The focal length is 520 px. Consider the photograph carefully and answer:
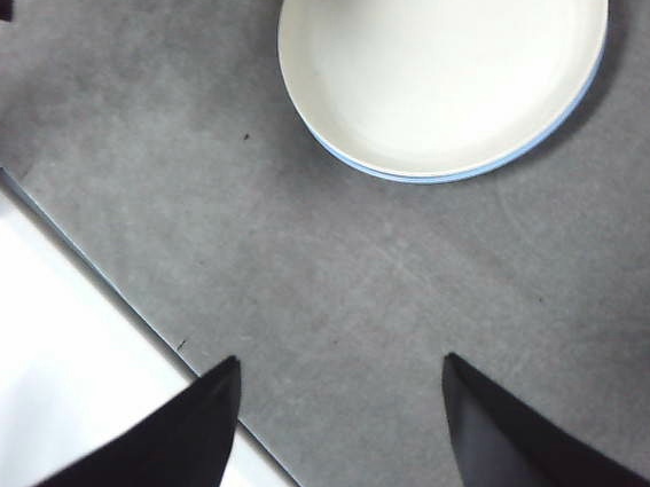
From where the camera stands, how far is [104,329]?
1.280 ft

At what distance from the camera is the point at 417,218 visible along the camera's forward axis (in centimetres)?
33.1

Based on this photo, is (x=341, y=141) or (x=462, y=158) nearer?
(x=462, y=158)

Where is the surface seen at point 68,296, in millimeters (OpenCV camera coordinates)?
(-199, 41, 408)

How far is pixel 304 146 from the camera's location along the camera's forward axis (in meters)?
0.37

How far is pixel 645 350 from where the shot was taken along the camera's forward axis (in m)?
0.27

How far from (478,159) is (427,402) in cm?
14.8

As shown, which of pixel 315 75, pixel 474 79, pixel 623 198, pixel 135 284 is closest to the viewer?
pixel 623 198

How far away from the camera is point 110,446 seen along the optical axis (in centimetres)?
8.3

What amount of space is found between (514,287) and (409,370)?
0.08 meters

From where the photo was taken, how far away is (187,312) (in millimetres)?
371

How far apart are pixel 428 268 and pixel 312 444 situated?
0.13m

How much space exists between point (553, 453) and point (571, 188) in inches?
10.21

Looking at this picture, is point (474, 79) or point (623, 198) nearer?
point (623, 198)

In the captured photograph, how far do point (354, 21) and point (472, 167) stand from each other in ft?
0.48

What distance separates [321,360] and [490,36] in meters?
0.23

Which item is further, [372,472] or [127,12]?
[127,12]

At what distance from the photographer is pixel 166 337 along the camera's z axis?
0.37 m

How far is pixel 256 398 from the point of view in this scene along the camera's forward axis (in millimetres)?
340

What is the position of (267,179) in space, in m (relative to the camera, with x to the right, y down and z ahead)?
(-0.041, -0.046, 0.375)

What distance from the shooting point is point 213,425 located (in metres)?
0.10

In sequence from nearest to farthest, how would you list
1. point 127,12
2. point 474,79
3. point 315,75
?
point 474,79, point 315,75, point 127,12

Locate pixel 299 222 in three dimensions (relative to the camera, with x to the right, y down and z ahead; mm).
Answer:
(-17, -14, 359)
